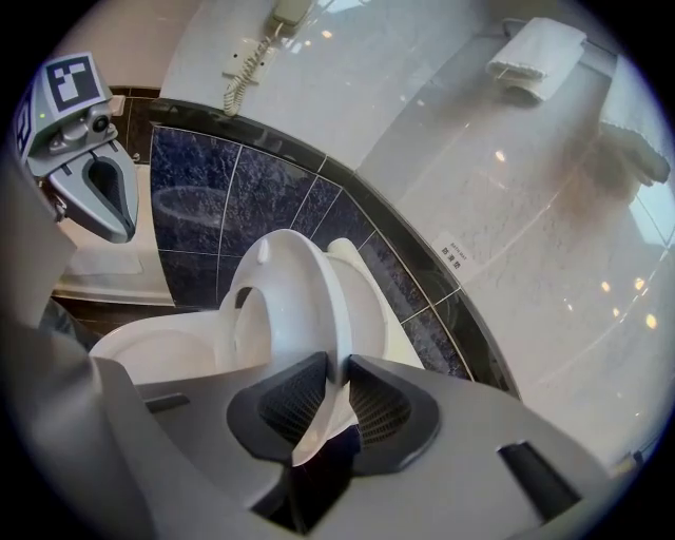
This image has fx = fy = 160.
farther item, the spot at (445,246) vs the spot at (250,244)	The spot at (250,244)
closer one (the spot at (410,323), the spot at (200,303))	The spot at (410,323)
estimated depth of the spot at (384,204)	38.0 centimeters
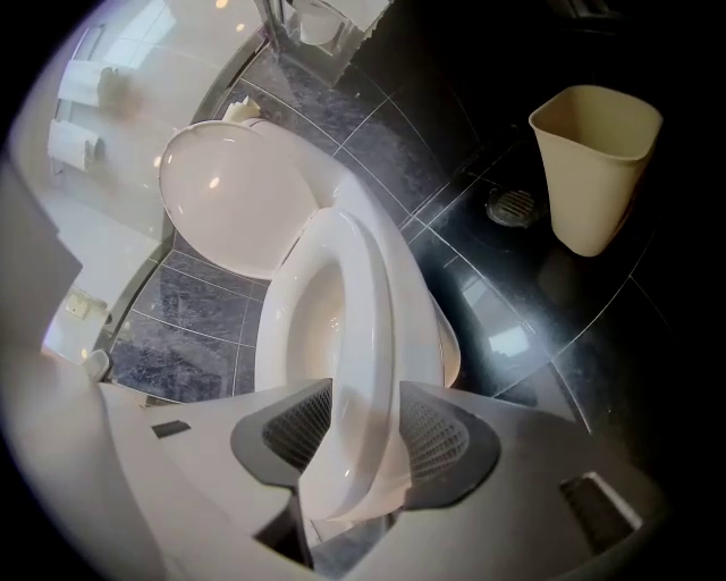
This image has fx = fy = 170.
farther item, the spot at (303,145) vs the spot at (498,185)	The spot at (498,185)
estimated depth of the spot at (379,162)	51.5 centimeters
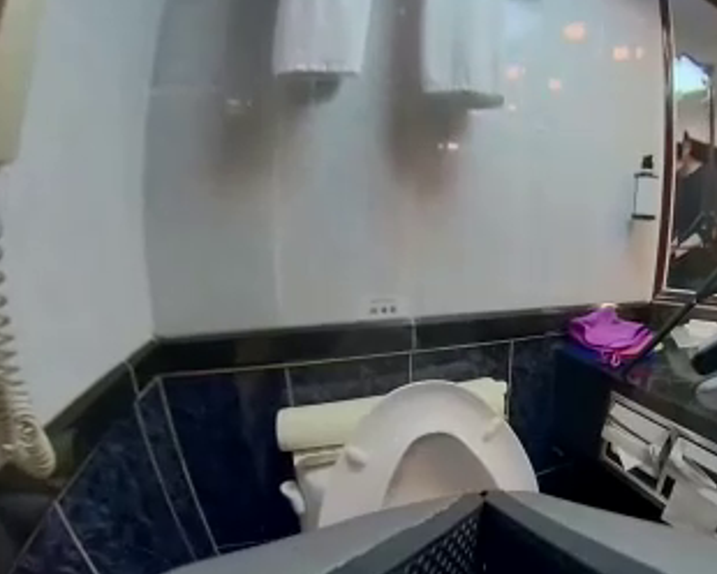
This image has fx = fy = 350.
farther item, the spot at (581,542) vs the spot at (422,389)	The spot at (422,389)
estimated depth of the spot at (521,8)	59.0 centimeters
